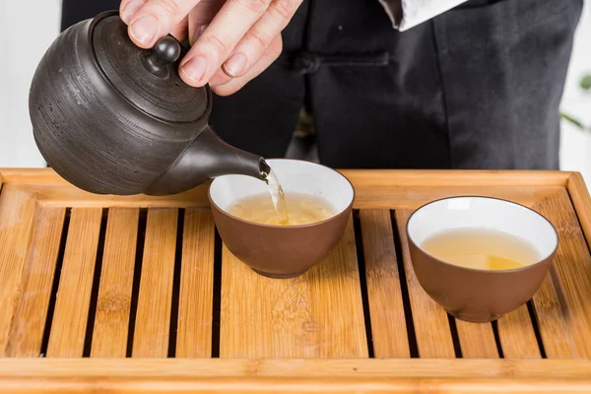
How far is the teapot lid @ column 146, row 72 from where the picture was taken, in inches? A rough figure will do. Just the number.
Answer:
25
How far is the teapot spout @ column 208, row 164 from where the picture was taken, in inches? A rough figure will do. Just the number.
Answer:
27
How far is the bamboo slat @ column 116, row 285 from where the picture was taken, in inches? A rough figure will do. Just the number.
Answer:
27
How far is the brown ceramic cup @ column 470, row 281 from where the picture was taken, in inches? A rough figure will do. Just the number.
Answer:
25
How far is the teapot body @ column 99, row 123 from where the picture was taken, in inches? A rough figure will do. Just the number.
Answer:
25
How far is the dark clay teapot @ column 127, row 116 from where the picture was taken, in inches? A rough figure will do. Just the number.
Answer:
25
